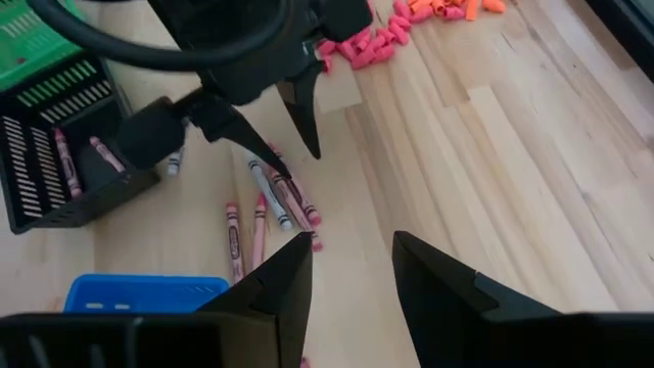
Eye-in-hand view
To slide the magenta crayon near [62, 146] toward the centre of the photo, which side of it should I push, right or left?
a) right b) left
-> b
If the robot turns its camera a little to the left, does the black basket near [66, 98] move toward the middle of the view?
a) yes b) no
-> a
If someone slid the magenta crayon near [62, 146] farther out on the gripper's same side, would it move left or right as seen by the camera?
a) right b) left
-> b
